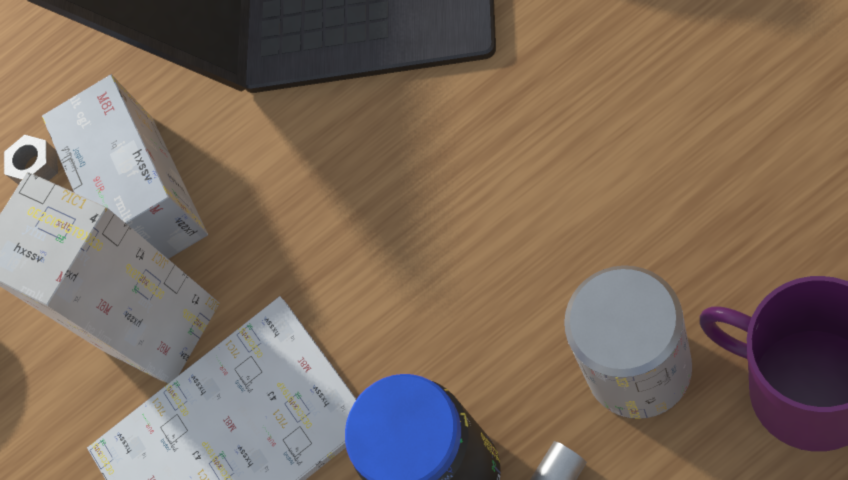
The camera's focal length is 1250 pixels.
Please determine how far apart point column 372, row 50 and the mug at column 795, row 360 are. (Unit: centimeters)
41.7

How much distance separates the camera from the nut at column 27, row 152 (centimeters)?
107.5

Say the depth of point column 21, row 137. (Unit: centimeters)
109.5

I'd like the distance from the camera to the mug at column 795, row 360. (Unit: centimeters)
84.9

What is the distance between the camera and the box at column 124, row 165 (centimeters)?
96.2

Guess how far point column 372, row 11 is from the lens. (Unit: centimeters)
103.7

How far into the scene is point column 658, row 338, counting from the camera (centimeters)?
76.9

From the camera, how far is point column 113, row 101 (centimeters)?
98.9

